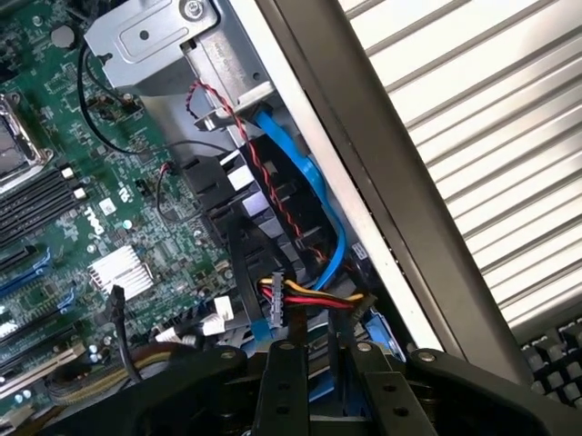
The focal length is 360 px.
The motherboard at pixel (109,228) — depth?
33.3cm
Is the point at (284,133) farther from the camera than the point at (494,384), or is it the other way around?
The point at (284,133)
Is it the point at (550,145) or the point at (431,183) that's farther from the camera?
The point at (550,145)
